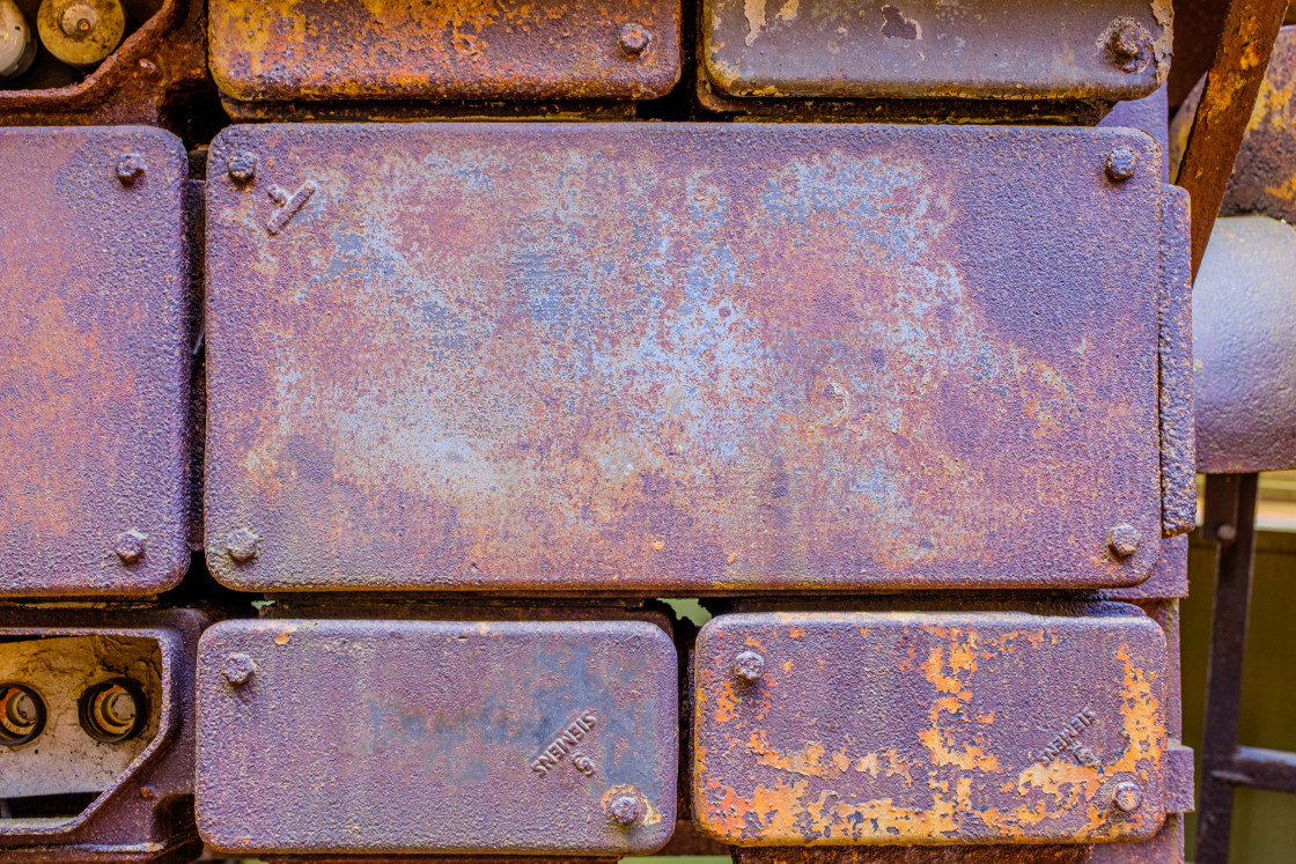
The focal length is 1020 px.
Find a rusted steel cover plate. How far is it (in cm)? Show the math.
Position in the image: (679, 357)
Edge pixels: (213, 357), (1153, 357)
Apparent span = 1153 − 213 = 940 px
Physical span ≈ 52.5 cm
Distance from the camera = focal length × physical span / apparent span = 1020 × 52.5 / 940 = 57.0 cm
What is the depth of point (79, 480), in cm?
57.4
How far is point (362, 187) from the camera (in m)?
0.575
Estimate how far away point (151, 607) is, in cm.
60.6
